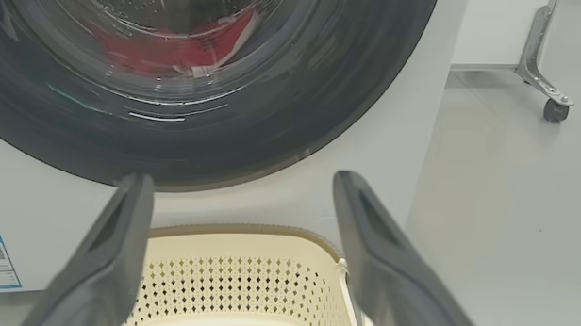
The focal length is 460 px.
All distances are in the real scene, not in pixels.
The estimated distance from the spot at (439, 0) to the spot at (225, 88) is 20.8 cm.
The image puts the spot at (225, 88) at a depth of 44.5 cm.
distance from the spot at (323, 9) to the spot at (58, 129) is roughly 25.5 cm
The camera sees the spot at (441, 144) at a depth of 93.2 cm.
